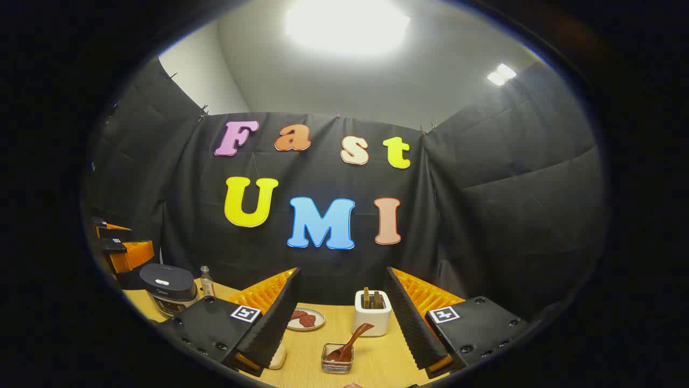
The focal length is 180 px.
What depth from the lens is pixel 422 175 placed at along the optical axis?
108.3 centimetres

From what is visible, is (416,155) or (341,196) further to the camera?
(416,155)

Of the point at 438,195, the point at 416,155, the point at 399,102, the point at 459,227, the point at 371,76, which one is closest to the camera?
the point at 459,227

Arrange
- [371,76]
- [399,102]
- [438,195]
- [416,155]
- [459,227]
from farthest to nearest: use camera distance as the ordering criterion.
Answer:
[399,102] → [371,76] → [416,155] → [438,195] → [459,227]

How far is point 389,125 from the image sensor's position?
1.24 metres

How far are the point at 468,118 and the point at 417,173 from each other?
585 millimetres

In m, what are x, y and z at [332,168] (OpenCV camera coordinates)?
(-0.084, -0.200, 1.030)

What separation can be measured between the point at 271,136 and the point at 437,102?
2540 millimetres

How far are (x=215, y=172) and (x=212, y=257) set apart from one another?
0.61 metres

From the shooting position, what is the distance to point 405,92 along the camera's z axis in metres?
2.04

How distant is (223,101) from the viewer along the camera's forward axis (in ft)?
5.98

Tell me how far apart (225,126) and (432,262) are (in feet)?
5.93

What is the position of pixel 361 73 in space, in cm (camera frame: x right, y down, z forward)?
(21.2, -197.1, 180.9)

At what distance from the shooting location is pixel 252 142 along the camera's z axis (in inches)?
39.51

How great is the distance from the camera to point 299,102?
8.054 feet

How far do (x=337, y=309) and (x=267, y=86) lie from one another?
325.2 centimetres

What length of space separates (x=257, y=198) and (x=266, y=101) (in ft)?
8.53

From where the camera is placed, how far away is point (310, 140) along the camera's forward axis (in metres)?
1.08

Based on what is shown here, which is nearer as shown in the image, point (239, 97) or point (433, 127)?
point (433, 127)

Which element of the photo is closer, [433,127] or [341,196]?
[341,196]

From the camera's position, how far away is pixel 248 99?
2.27 meters

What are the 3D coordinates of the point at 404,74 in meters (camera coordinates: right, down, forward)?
(0.807, -1.933, 1.710)

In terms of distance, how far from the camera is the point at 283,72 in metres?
1.79
